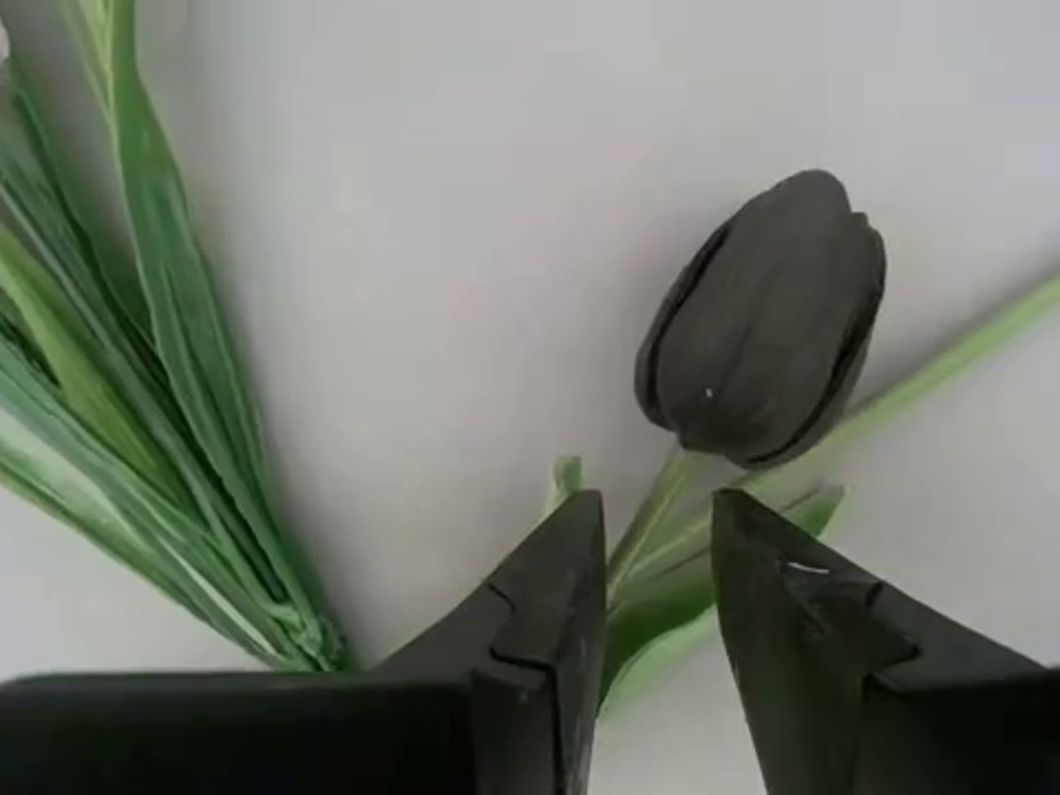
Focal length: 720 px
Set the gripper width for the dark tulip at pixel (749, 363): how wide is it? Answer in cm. 3.0
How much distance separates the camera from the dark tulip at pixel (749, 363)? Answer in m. 0.105
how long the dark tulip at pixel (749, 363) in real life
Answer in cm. 4.6
